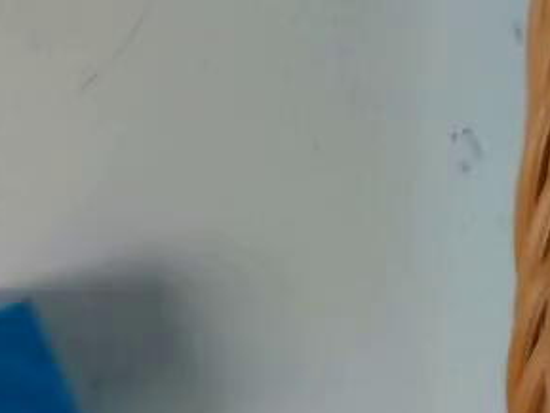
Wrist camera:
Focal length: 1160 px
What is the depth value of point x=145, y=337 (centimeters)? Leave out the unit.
32.3
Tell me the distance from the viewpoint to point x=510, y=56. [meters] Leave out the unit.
0.393
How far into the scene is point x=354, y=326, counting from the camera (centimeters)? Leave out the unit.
35.5
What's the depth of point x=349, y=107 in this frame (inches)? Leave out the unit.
14.2
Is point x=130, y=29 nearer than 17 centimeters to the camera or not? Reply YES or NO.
NO
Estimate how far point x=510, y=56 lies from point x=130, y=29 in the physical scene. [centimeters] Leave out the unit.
13.6
